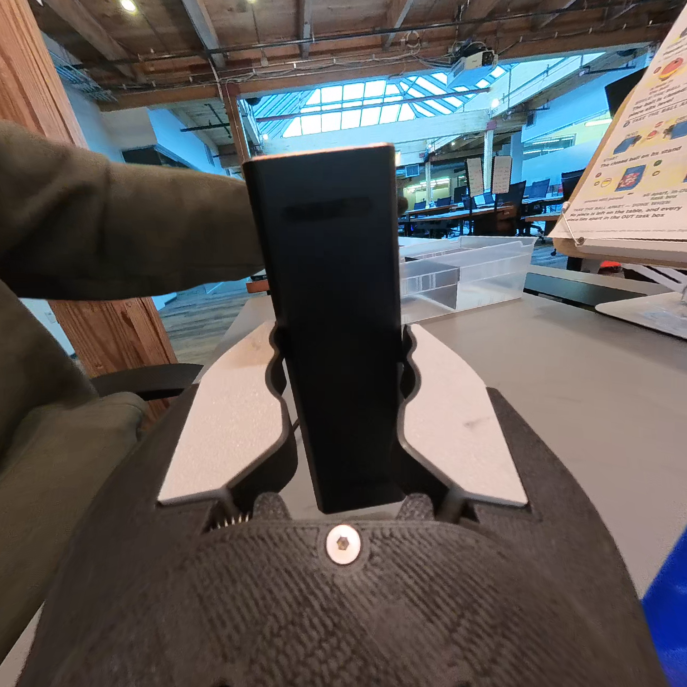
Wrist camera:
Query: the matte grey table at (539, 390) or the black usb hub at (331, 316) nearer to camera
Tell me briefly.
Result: The black usb hub.
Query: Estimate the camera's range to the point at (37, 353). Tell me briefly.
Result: 0.271 meters or so.
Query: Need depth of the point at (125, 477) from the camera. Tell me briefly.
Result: 0.064 meters.
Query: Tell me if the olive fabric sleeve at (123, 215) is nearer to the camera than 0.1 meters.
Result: no
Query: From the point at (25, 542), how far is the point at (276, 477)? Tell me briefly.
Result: Somewhere around 0.234 meters.
